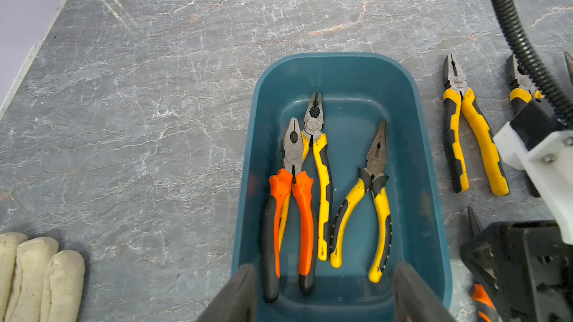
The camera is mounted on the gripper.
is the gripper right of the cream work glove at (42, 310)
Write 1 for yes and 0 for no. 1
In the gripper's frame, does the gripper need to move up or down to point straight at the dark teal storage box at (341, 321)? down
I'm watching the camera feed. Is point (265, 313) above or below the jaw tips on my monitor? below
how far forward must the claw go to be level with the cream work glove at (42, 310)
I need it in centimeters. 7.2
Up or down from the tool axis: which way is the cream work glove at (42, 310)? down
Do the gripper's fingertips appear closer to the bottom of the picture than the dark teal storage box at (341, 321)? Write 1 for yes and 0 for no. 0
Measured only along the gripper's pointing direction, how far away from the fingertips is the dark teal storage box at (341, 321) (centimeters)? 5.8
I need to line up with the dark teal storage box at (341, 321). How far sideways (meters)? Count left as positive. -0.019
